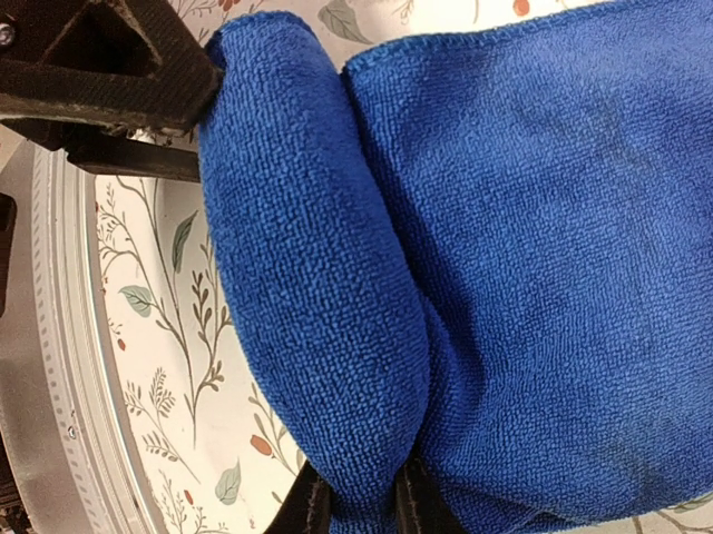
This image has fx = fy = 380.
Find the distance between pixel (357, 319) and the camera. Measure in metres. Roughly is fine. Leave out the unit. 0.07
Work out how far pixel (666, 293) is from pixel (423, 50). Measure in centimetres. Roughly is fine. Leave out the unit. 9
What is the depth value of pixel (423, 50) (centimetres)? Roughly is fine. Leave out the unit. 9
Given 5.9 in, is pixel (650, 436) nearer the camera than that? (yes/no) Yes.
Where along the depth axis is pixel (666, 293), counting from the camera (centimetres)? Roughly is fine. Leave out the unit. 7
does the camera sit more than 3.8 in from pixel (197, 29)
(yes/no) Yes.
